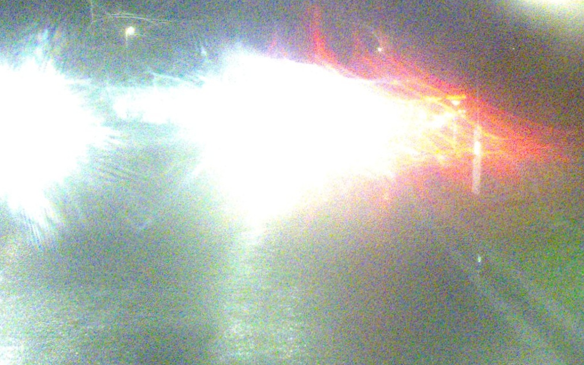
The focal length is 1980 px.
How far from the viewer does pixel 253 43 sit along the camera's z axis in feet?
232

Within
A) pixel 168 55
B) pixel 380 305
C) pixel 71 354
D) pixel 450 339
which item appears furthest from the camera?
pixel 168 55

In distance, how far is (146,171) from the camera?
41.7 m

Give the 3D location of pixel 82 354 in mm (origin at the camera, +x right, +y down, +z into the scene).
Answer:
(-1291, 1051, 12231)

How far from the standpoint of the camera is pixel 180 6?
7035 centimetres

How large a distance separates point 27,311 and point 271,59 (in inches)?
2216

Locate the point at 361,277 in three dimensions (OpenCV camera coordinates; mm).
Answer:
(610, 826, 17372)

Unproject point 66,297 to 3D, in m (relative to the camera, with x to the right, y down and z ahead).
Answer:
(-1.77, 0.90, 15.60)

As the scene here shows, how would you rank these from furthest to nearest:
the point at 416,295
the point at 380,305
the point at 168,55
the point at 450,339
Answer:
the point at 168,55
the point at 416,295
the point at 380,305
the point at 450,339

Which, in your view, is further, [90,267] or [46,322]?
[90,267]

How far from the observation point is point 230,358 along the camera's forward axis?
1189cm

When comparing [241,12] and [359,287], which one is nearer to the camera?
[359,287]

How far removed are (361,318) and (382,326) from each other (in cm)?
78

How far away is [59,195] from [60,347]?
19.8 m

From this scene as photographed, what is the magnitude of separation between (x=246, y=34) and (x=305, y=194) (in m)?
6.06

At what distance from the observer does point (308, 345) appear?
12.5m

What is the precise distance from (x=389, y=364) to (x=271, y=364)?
74 cm

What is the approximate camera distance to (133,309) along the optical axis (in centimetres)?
1450

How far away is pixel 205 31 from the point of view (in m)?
70.5

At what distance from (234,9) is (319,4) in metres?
3.04

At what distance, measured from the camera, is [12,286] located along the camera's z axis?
1692 centimetres

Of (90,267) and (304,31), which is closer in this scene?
(90,267)

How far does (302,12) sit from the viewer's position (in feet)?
231
